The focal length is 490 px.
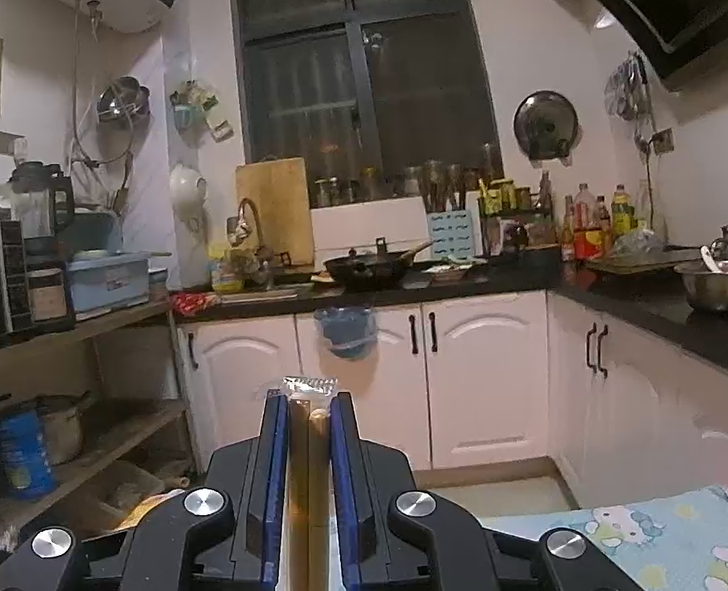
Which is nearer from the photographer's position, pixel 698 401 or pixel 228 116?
pixel 698 401

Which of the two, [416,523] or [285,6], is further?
[285,6]

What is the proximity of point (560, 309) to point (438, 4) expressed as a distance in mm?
1581

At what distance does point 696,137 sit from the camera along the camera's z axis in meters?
1.267

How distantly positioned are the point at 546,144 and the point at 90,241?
5.979 feet

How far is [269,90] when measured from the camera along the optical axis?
223.3 cm

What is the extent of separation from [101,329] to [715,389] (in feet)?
4.449

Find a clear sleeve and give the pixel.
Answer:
[305, 561]

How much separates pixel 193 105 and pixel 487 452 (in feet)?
6.047

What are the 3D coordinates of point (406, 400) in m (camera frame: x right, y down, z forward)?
(0.144, 0.343, 1.590)

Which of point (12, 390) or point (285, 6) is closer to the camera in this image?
point (12, 390)

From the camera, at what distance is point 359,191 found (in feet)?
6.984

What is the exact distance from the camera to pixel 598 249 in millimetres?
1620

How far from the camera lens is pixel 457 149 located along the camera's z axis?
6.859 ft

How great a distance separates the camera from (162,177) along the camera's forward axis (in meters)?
1.836

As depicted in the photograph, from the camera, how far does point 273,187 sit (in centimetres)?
206.7

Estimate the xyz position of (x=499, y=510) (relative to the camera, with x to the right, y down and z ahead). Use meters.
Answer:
(0.448, 0.684, 1.430)

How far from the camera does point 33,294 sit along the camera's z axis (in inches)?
38.34
